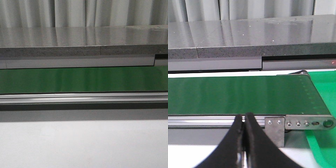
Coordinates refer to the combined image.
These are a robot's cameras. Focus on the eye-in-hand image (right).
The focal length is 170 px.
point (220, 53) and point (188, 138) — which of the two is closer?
point (188, 138)

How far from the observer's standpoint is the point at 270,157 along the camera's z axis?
0.068 m

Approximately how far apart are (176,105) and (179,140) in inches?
2.85

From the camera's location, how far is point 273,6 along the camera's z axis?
1088 millimetres

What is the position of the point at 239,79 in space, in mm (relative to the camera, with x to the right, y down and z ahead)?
(-29, -11, 411)

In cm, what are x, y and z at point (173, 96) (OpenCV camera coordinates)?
(-16.4, 2.5, 35.5)

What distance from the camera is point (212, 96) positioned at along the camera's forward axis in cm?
35.0

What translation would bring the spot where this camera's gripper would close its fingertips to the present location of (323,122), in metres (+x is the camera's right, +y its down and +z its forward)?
(0.118, 0.033, 0.171)

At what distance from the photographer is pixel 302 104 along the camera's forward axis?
317 mm

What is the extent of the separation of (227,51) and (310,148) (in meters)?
0.385

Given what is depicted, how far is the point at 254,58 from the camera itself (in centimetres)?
60.0

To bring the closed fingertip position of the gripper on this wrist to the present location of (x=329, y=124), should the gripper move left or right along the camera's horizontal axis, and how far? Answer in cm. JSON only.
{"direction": "right", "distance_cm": 12.8}

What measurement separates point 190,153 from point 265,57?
15.68 inches

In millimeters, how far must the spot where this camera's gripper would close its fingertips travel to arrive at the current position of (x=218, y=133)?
258

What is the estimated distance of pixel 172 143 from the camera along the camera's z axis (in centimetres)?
33.5

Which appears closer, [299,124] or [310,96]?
[299,124]

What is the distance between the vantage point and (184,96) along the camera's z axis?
353 mm

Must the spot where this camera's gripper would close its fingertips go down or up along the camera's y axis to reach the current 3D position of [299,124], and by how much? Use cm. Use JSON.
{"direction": "down", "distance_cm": 3.7}

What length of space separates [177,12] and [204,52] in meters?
0.712

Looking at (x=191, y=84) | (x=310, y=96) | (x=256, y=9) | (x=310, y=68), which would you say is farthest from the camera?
(x=256, y=9)

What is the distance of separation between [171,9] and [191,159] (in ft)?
3.544

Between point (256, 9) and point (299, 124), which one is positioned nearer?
point (299, 124)

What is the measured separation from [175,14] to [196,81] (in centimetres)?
89.9

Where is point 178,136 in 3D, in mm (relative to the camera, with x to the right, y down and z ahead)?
(-151, 107, 351)

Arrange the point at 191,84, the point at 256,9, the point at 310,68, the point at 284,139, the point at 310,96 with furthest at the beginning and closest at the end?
the point at 256,9, the point at 310,68, the point at 191,84, the point at 310,96, the point at 284,139

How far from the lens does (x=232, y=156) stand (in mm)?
69

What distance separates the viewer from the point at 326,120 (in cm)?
28.7
